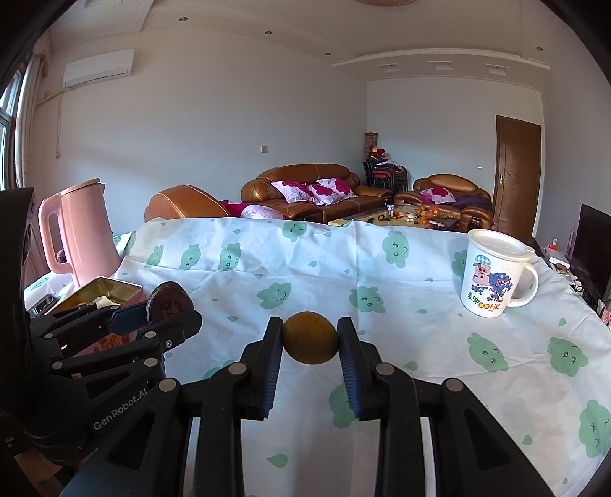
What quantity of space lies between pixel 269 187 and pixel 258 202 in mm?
217

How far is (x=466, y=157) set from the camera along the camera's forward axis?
9.952 feet

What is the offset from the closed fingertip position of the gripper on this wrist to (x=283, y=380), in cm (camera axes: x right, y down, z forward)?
(-2.2, 6.6, 5.7)

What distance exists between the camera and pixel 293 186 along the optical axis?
2.505m

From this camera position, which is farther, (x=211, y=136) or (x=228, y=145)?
(x=228, y=145)

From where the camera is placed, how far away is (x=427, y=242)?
0.353 meters

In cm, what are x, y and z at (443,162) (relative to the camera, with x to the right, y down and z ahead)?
(237.3, -176.7, 333.2)

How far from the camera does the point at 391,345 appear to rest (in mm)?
219

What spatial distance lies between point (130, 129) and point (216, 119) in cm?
100.8

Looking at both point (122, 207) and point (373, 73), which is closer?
point (122, 207)

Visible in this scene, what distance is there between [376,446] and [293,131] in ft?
11.501

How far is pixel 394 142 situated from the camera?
12.594ft

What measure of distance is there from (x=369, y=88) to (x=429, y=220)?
145.88 inches

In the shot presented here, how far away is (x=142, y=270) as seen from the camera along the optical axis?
38.5 cm

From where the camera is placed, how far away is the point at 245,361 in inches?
3.33

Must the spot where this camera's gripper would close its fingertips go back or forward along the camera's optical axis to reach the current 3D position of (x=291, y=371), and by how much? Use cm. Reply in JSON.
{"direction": "forward", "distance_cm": 6.8}

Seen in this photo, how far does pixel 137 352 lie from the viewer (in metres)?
0.087

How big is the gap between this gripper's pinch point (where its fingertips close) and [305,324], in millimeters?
21

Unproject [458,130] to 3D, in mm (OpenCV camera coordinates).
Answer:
(2592, -2292, 2936)

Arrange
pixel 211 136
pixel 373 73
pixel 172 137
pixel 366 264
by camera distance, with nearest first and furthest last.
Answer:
pixel 366 264 < pixel 172 137 < pixel 211 136 < pixel 373 73

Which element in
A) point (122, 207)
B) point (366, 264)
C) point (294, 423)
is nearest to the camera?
point (294, 423)

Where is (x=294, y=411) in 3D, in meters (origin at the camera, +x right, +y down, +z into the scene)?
(-0.011, 0.116, 0.158)

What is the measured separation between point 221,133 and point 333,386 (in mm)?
2847

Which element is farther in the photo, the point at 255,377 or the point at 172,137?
the point at 172,137

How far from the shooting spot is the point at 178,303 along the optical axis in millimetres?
149

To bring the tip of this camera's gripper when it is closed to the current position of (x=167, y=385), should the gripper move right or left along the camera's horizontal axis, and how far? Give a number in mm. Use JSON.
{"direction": "left", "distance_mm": 49}
